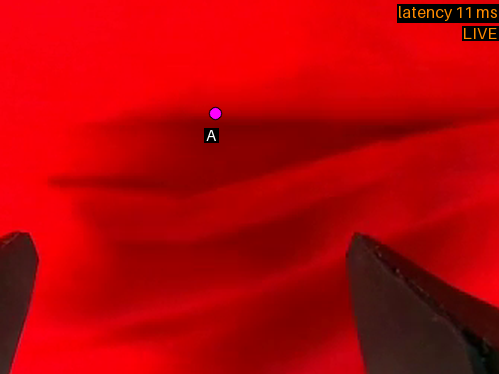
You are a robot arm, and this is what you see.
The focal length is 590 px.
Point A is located 1.5 inches from the end effector's fingertips.
